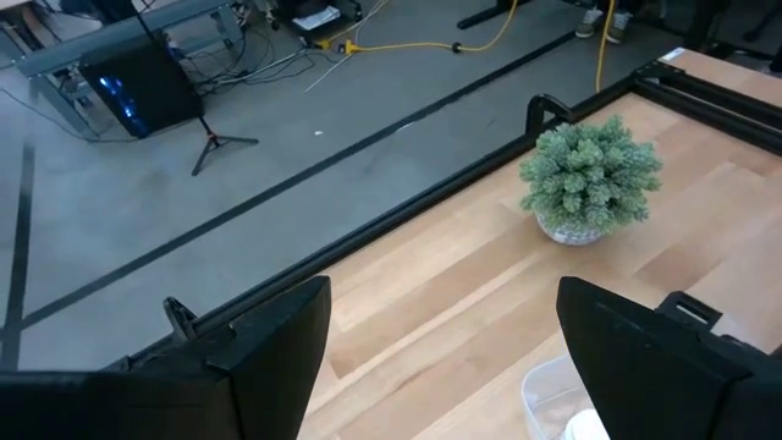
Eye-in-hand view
> From the tips of the fingers, how far forward along the approach axis is the green plant?
1) 20.5cm 2) 31.5cm
2
> Estimate the left/right move needed to align the gripper with the green plant.
1) 19.6cm to the left 2) 19.6cm to the right
2
